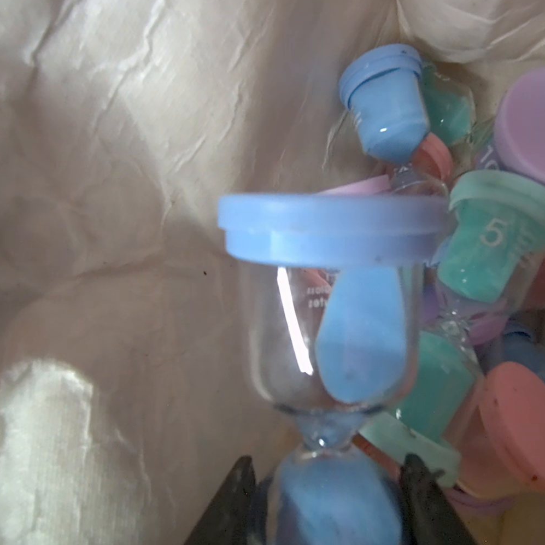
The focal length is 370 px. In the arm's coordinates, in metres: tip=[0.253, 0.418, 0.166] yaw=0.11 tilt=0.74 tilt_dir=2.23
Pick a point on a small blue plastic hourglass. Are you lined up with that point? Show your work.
Small blue plastic hourglass: at (335, 255)
Where the gripper would land, going straight down: (325, 482)
Error right in the picture: about 0.016 m
Error up in the picture: about 0.048 m
Picture right, in the arm's axes = (cos(yaw), sin(yaw)) = (cos(0.11), sin(0.11)) = (0.994, 0.110)
Picture up, in the arm's axes = (-sin(yaw), cos(yaw)) = (-0.110, 0.994)
Move = error right * picture right + error up * picture up = 0.016 * (0.994, 0.110) + 0.048 * (-0.110, 0.994) = (0.011, 0.049) m
New position = tip + move = (0.253, 0.418) + (0.011, 0.049) = (0.264, 0.467) m
Distance to move = sqrt(0.011^2 + 0.049^2) = 0.050 m
Lined up (within 0.02 m)? 0.050 >= 0.02, so no
